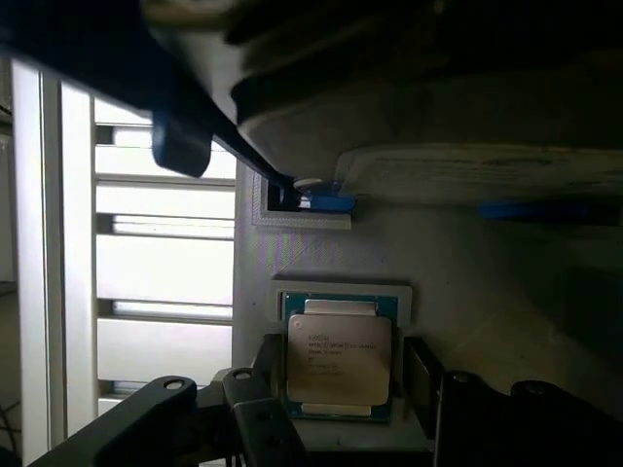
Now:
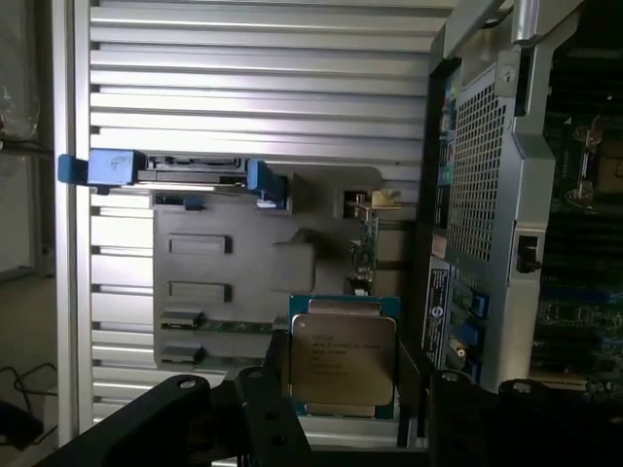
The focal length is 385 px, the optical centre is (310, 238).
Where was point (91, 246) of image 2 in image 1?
[97, 300]
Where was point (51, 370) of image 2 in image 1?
hidden
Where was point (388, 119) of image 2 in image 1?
out of view
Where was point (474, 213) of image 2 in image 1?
out of view
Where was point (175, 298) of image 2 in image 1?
hidden
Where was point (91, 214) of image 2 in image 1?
[97, 231]
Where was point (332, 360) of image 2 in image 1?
moved
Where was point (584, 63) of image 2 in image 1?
out of view
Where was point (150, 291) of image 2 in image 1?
hidden
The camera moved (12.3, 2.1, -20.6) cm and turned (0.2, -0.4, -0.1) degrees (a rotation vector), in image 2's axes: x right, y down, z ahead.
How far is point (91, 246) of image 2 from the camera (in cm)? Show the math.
Match in image 1: (97, 300)
Lens distortion: small
Without the rotation = (97, 300) rotated by (-0.2, 0.4, 0.1) degrees = (100, 301)
Parallax in y = 301 - 246 = 55 px
Pixels from centre = 301 - 238 = 63 px
Depth = (focal length × move down - pixels from centre × move ahead) / parallax = (385 × 2.1 - 63 × (-20.6)) / 55 = (808.5 - (-1297.8)) / 55 = 2106.3 / 55 = 38.3 cm
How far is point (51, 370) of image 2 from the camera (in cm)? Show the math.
Match in image 1: hidden, so can't triangulate
Depth ≈ 127.7 cm
